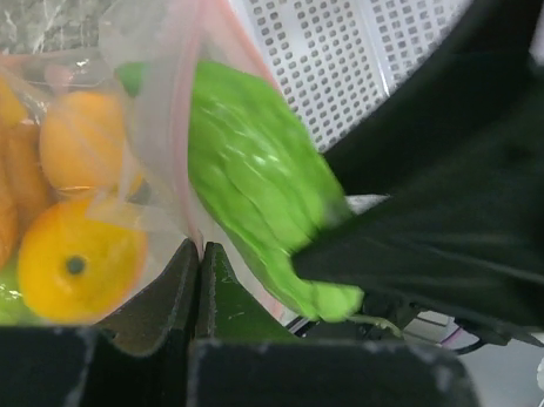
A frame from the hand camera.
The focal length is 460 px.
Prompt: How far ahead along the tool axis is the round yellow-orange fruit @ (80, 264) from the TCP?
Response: About 3.5 cm, forward only.

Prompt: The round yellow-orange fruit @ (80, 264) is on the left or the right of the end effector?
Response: Left!

